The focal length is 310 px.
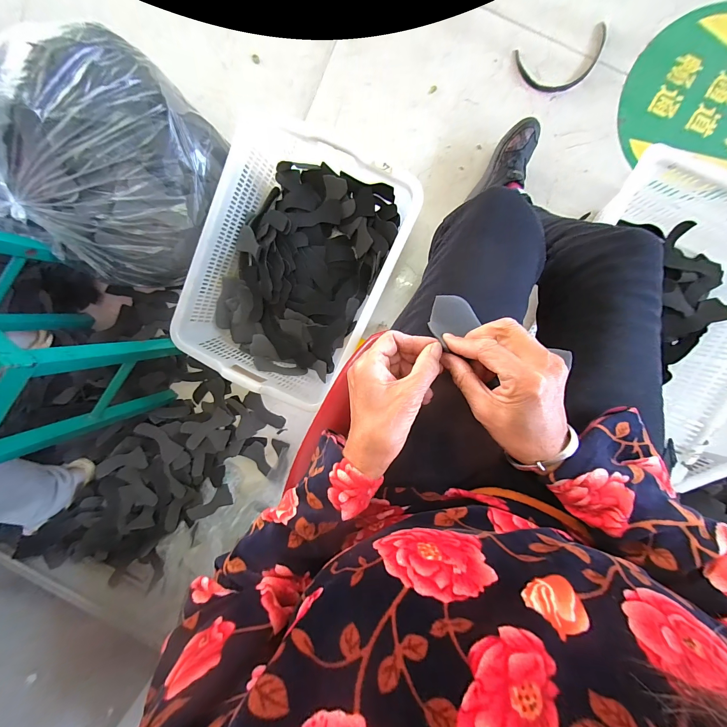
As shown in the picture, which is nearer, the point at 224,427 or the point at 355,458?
the point at 355,458

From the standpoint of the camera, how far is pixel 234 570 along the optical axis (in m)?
0.262

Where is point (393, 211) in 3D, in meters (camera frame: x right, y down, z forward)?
(0.068, -0.349, 0.713)

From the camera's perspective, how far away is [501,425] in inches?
9.80

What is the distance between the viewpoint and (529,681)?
138 millimetres

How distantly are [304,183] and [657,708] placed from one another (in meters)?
0.895

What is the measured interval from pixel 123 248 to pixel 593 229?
0.837 meters

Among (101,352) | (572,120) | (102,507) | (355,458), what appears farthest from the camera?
(102,507)

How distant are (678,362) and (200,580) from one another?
0.988 meters

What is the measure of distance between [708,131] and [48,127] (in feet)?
4.305

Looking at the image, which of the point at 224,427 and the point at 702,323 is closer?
the point at 702,323

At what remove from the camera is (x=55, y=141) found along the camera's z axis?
1.824 ft

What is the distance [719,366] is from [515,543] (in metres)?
0.771

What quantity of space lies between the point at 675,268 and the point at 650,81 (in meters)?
0.415

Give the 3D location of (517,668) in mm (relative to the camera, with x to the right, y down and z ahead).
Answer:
(70, 139, 142)

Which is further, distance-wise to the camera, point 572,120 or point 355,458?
point 572,120

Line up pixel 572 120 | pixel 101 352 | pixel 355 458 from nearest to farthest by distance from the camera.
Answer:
pixel 355 458 < pixel 101 352 < pixel 572 120

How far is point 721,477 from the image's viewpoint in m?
0.635

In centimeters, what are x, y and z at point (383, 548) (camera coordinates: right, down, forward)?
(1.3, 12.6, 21.1)

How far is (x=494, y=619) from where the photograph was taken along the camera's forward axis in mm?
168

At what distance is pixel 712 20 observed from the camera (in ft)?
2.137

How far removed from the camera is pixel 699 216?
2.061 ft

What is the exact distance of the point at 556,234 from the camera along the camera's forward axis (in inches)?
16.52
